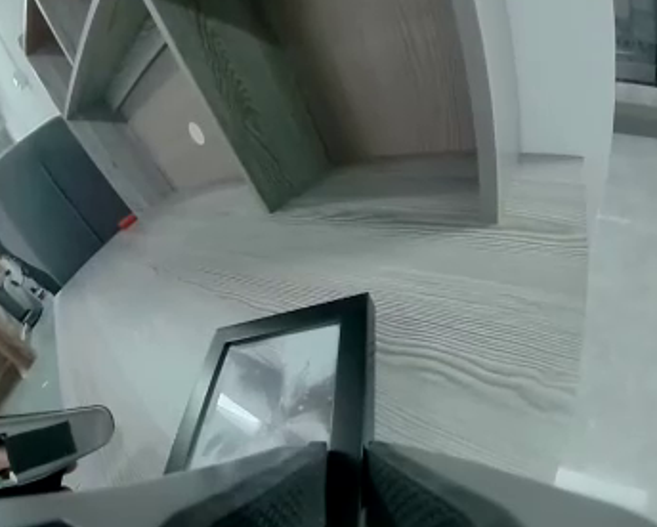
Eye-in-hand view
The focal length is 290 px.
| camera depth of the spot at pixel (329, 256) | 22.9 cm |
| farther item, the spot at pixel (302, 98) vs the spot at pixel (159, 424) | the spot at pixel (302, 98) |
| closer to camera (the spot at pixel (186, 203) vs the spot at pixel (514, 340)) | the spot at pixel (514, 340) |
| the spot at pixel (514, 79) depth value | 19.9 cm |
